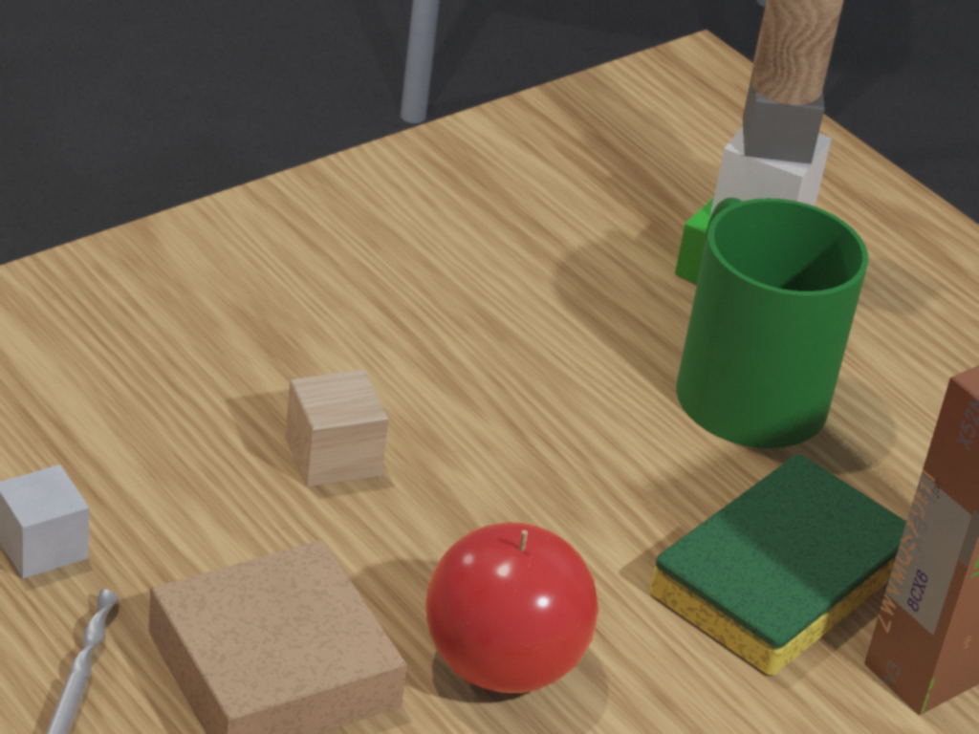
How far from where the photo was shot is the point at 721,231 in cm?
123.7

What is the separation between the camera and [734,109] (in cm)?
149.0

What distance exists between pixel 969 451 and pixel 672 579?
17.0 cm

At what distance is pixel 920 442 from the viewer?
49.77 inches

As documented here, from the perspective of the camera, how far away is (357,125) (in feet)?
8.868

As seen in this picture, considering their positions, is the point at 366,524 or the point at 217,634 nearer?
the point at 217,634

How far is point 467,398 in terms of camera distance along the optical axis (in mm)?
1251

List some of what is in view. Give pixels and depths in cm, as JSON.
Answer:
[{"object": "block", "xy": [780, 128], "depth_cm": 129.1}, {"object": "sponge", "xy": [780, 563], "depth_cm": 114.6}]

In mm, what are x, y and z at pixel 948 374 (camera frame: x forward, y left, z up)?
(1312, -244, -4)

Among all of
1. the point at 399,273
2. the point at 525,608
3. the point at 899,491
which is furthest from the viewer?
the point at 399,273

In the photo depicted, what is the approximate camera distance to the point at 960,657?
1103 mm

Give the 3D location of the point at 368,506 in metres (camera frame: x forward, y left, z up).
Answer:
(1.180, 0.058, -0.066)

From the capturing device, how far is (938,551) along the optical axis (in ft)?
3.503

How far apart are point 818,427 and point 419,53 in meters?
1.473

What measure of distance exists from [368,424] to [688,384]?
17.9cm

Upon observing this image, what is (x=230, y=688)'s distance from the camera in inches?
40.98

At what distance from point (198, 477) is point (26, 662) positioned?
0.144 meters

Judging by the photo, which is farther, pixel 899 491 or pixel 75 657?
pixel 899 491
